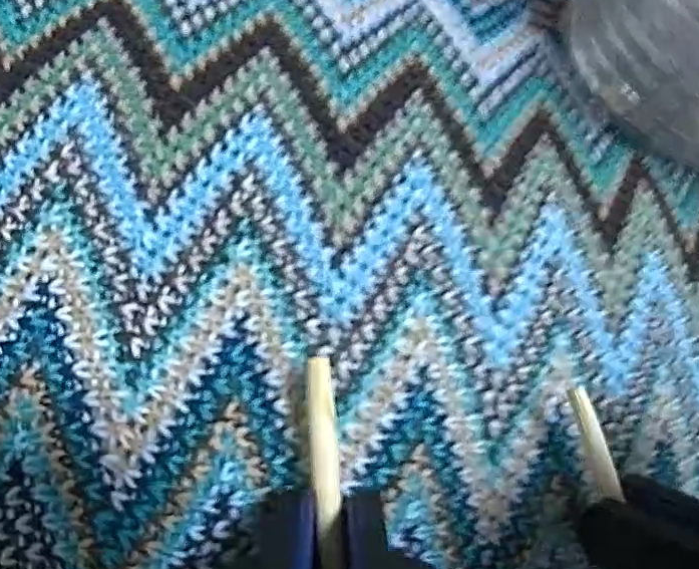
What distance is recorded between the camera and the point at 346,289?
0.475 feet

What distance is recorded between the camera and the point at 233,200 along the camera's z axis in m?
0.14

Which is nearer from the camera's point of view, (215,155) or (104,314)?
(104,314)

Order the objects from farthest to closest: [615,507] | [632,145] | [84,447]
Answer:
[632,145]
[615,507]
[84,447]

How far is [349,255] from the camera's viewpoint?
0.486 feet

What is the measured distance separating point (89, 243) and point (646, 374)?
6.20 inches

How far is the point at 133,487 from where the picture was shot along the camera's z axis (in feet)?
0.37

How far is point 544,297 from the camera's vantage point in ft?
0.54

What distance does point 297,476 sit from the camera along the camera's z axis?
12.6cm

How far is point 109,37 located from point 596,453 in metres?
0.17

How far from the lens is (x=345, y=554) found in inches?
4.59

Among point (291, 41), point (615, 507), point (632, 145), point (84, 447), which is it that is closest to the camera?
point (84, 447)

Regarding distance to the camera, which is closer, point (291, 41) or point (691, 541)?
point (691, 541)

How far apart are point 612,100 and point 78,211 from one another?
176 mm

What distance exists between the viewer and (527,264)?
0.548 feet

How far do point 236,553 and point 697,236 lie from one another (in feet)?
0.63

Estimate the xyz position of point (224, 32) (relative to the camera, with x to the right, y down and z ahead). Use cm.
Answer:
(-3.4, -7.1, 15.9)

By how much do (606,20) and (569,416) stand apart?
0.442 feet

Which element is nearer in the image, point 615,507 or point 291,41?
point 615,507

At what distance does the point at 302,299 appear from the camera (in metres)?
0.14

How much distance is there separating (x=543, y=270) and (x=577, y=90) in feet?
0.26

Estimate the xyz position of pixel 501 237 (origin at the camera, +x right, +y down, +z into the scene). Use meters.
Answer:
(0.042, -0.013, 0.167)

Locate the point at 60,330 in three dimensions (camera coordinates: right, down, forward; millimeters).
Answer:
(-60, 9, 119)
